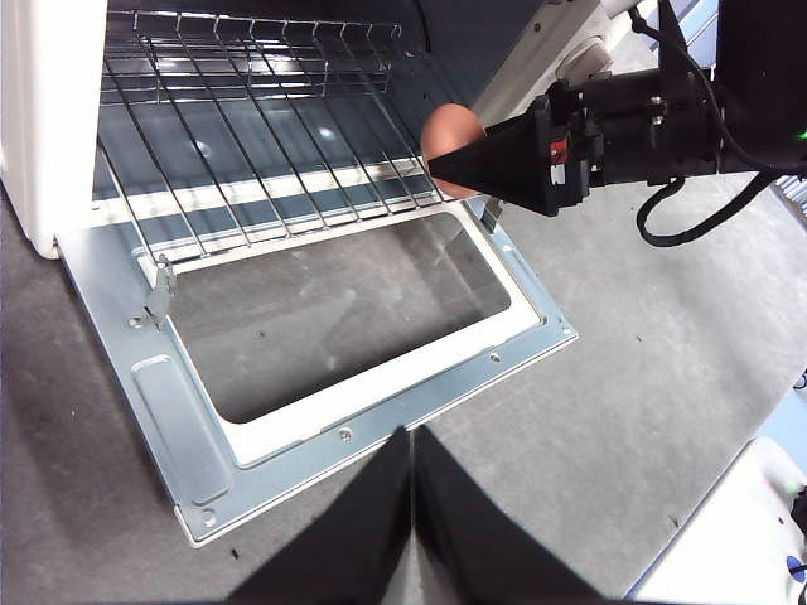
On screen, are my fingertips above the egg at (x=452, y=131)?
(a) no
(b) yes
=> (a) no
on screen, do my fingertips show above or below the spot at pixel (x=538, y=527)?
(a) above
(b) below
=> (a) above
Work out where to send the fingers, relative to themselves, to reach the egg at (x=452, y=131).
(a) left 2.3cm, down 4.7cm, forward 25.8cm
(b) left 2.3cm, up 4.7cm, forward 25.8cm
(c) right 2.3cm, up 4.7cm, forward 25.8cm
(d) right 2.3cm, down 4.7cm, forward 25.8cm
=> (c) right 2.3cm, up 4.7cm, forward 25.8cm
